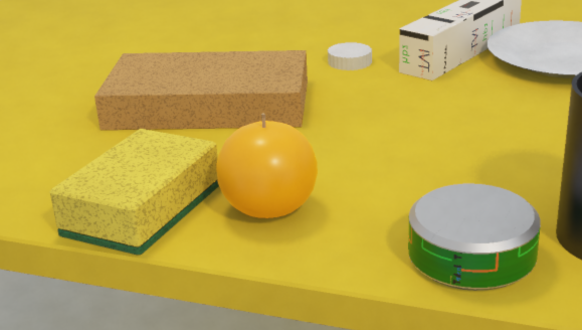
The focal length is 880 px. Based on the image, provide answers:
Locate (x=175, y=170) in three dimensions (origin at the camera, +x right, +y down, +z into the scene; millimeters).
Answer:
(-82, 4, 637)

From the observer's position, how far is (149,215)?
1.998 ft

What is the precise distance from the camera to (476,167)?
27.50 inches

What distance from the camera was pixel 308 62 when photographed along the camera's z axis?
36.38 inches

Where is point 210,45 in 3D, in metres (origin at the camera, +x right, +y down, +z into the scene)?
(-0.089, -0.131, 0.985)

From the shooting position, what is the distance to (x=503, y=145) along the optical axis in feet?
2.399

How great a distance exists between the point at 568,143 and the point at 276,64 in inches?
13.21

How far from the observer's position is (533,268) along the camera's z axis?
1.843 feet

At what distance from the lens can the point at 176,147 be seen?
67.0cm

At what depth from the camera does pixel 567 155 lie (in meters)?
0.567

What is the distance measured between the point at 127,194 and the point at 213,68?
0.246 meters

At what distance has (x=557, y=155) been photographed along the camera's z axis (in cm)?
71.0

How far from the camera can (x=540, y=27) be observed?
3.121 feet

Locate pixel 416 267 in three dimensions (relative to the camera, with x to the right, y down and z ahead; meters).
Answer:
(0.081, 0.066, 0.569)

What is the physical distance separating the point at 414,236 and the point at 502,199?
0.068 metres
